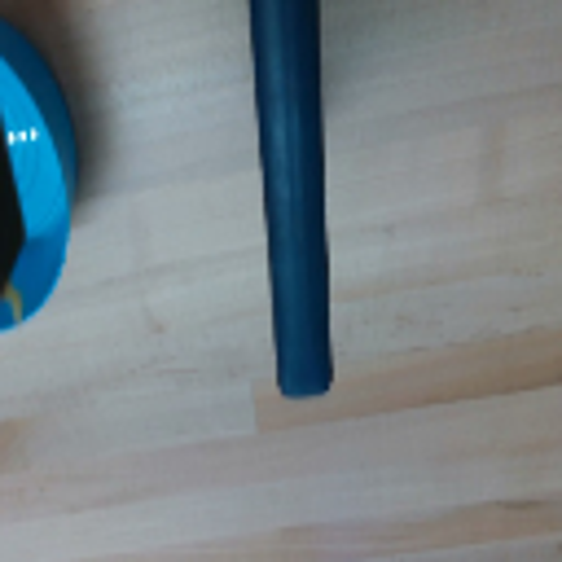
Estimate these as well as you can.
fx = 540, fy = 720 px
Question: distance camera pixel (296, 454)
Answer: 372 mm

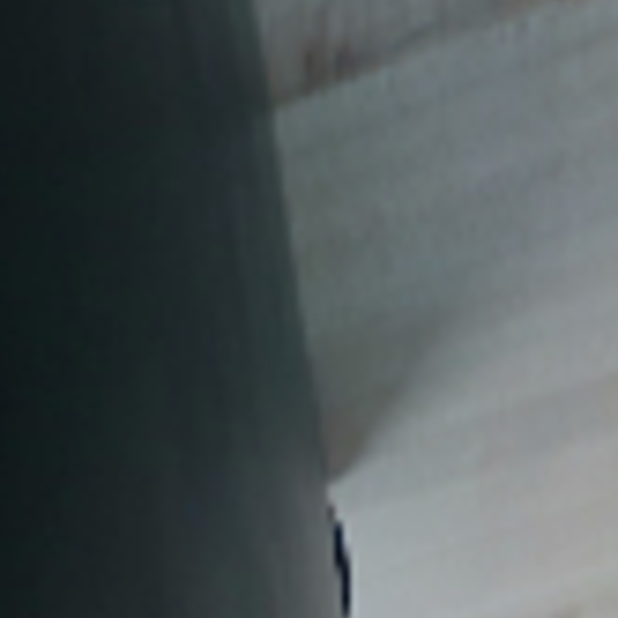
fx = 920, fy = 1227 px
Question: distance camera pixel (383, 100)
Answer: 150 mm

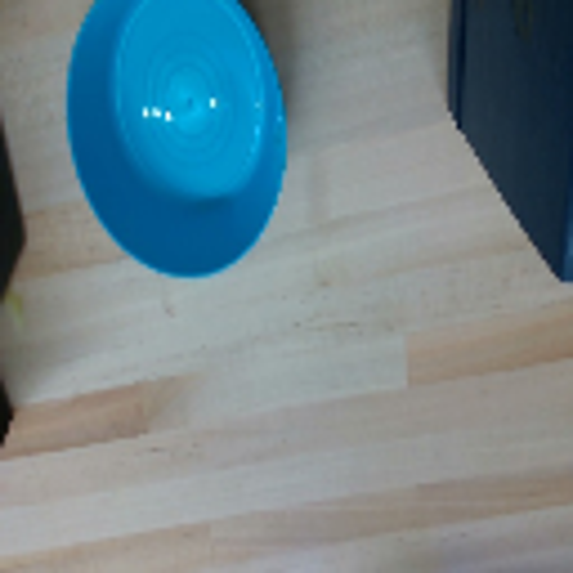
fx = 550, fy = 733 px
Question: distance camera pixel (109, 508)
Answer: 429 mm

